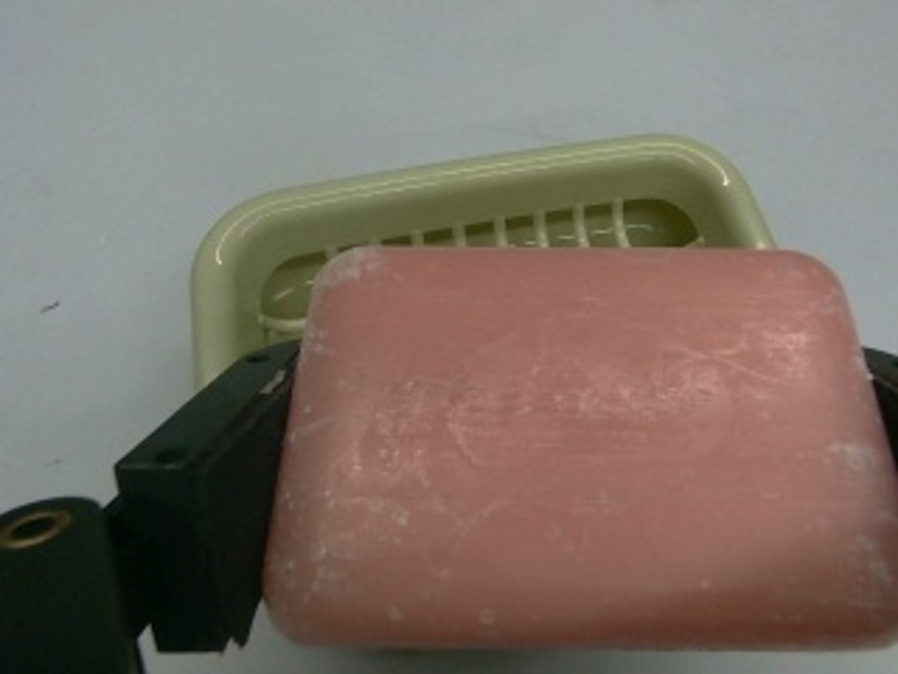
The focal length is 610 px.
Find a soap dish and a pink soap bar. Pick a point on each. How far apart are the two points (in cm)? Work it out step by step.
Soap dish: pixel (646, 189), depth: about 14.5 cm
Pink soap bar: pixel (587, 470), depth: about 6.9 cm
Difference in the image plane: about 5.6 cm
Depth difference = 14.5 - 6.9 = 7.6 cm
Distance = sqrt(difference in the image plane^2 + depth difference^2) = sqrt(5.6^2 + 7.6^2) = 9.4 cm
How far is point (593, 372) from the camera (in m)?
0.075
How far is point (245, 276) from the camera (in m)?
0.126
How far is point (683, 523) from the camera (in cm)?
6.7
